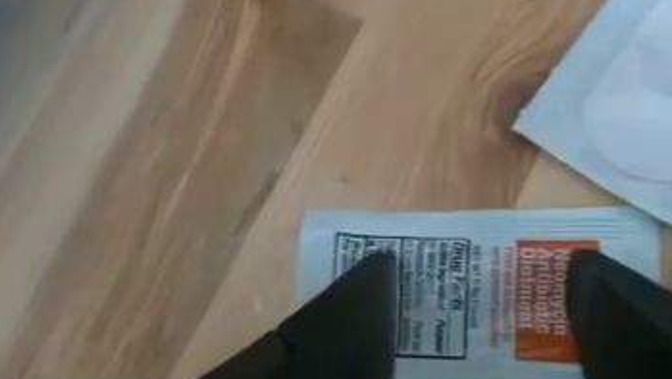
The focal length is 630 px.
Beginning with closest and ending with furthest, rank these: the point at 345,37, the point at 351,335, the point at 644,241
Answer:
the point at 351,335 → the point at 644,241 → the point at 345,37

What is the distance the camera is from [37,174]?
0.130 m

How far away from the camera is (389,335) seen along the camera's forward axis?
0.306ft

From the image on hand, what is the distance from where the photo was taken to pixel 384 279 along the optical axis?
0.308 feet

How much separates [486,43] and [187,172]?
0.197 ft

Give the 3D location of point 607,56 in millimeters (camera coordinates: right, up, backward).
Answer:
(48, 23, -103)

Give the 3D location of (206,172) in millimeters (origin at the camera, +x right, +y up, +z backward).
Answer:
(-23, 3, -120)

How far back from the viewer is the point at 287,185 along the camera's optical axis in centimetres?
11.6

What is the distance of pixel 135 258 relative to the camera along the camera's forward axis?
4.76 inches

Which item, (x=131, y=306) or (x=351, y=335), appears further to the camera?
(x=131, y=306)

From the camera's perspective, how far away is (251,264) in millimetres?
115

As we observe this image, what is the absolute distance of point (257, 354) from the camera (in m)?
0.071

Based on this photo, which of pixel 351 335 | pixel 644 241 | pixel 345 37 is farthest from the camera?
pixel 345 37

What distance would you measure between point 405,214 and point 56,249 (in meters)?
0.066

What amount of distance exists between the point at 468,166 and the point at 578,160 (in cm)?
1.9

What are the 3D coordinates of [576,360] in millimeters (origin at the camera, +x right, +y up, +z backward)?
(39, -28, -97)

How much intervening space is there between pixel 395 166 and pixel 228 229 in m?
0.032

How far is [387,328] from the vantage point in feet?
0.299

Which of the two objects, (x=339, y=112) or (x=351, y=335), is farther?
(x=339, y=112)

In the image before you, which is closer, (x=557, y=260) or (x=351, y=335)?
(x=351, y=335)

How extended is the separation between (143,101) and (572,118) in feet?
0.266

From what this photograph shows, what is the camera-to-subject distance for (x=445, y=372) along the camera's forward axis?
0.102 m
